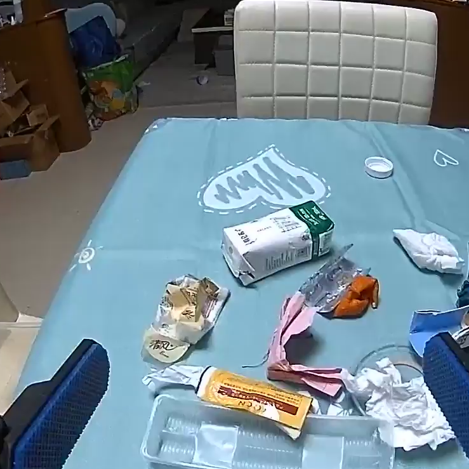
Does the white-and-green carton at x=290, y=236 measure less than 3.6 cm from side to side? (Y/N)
N

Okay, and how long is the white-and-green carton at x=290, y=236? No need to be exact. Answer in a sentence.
That's around 11 cm.

